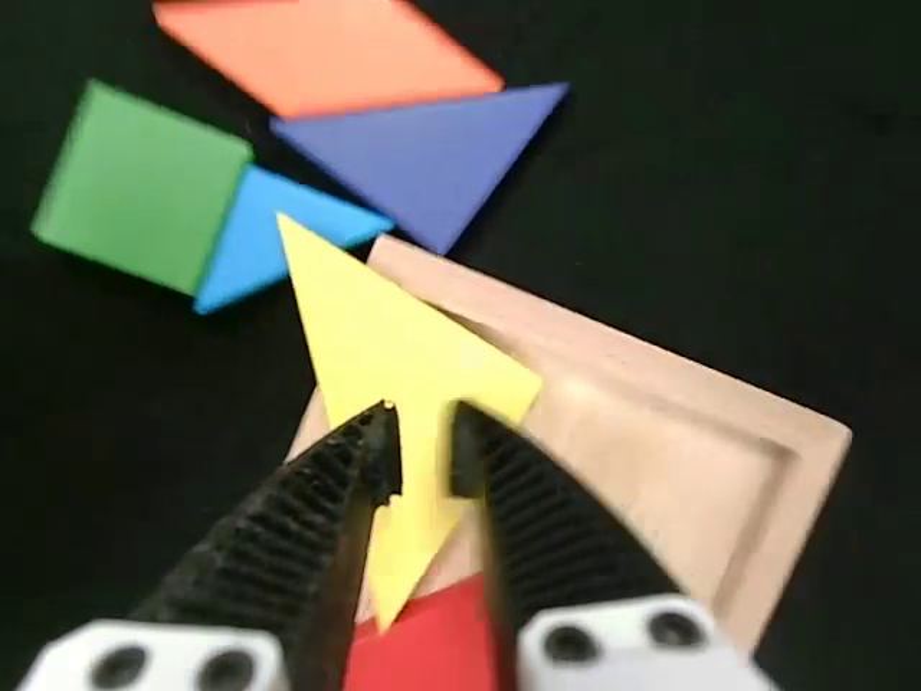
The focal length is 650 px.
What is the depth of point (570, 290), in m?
0.162
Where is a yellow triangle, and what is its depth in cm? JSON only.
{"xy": [379, 344], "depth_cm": 15.6}
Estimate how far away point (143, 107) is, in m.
0.149
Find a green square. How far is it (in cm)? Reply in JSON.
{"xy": [141, 186], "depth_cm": 15.0}
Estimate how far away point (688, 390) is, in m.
0.164
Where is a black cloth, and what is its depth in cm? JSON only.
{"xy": [714, 200], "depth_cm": 16.3}
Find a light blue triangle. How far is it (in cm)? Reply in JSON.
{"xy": [248, 258], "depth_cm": 15.6}
